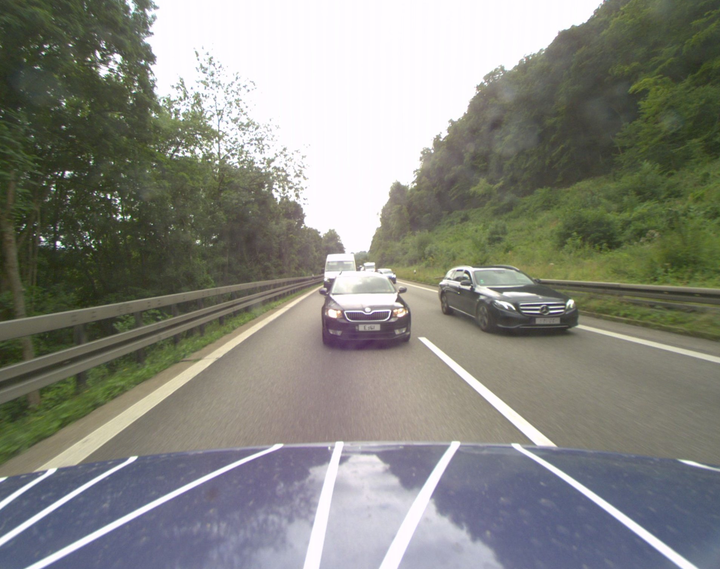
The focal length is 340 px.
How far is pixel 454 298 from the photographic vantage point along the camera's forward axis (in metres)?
9.88

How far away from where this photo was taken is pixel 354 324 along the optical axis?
622 cm

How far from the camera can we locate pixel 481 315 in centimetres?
894

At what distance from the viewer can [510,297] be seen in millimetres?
8890

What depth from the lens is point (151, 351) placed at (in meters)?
5.42

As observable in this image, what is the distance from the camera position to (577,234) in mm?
28950

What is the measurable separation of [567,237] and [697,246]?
80.2ft

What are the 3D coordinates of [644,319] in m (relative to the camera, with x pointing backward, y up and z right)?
(-8.17, -0.76, 6.33)

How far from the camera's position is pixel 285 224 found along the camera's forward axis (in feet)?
107

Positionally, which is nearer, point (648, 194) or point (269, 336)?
point (269, 336)

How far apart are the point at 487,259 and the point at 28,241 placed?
2988 cm

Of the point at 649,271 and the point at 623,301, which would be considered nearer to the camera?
the point at 623,301

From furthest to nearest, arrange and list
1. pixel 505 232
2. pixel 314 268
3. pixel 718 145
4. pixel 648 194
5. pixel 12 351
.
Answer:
pixel 314 268, pixel 505 232, pixel 718 145, pixel 648 194, pixel 12 351

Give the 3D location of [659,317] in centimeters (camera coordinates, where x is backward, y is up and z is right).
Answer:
(-784, -69, 638)

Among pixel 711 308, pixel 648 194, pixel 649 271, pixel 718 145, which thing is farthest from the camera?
pixel 718 145

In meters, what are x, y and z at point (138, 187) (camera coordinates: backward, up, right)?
(-11.90, 3.53, -8.14)

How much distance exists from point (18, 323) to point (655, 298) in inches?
606

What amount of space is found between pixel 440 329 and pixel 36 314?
432 inches

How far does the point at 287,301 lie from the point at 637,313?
13.5 meters

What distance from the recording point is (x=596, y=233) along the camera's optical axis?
3398 cm

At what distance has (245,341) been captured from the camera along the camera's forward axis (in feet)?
26.6

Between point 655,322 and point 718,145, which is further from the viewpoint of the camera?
point 718,145

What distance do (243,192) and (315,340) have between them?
1964 centimetres
